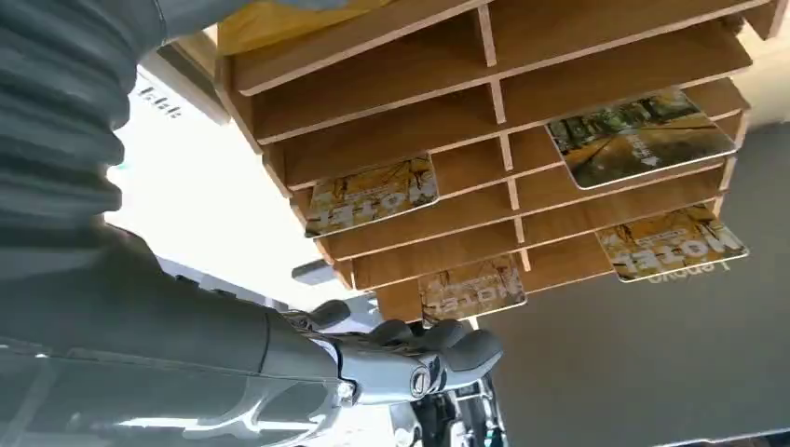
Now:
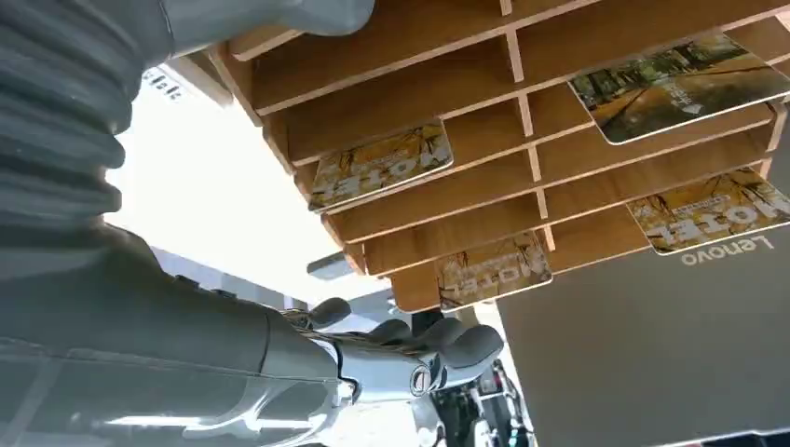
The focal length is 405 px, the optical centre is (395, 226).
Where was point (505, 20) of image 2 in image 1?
[490, 70]
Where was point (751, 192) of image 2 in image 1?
[704, 227]
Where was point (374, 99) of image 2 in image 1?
[368, 130]
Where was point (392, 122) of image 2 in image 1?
[384, 154]
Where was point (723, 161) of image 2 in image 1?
[681, 197]
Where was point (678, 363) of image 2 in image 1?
[641, 376]
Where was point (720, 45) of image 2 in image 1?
[677, 101]
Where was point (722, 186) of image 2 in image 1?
[679, 220]
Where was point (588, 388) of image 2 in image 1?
[558, 398]
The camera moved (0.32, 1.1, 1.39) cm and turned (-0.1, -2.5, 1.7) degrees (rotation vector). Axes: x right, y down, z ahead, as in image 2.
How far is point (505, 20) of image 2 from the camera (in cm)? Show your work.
In image 1: (490, 70)
Lens distortion: small
Without the rotation = (490, 70) rotated by (0.1, 2.5, -1.7) degrees = (504, 64)
Disparity in y = 64 - 20 = 44 px
Pixels from centre = 64 - 226 = -162 px
Depth = (focal length * move down - pixels from centre * move ahead) / disparity = (405 * 1.1 - (-162) * 1.39) / 44 = (445.5 - (-225.18)) / 44 = 670.68 / 44 = 15.2 cm
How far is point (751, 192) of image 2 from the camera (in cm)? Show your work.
In image 1: (704, 227)
Lens distortion: small
Without the rotation = (704, 227) rotated by (0.1, 2.5, -1.7) degrees = (733, 217)
Disparity in y = 217 - 192 = 25 px
Pixels from centre = 217 - 226 = -9 px
Depth = (focal length * move down - pixels from centre * move ahead) / disparity = (405 * 1.1 - (-9) * 1.39) / 25 = (445.5 - (-12.51)) / 25 = 458.01 / 25 = 18.3 cm
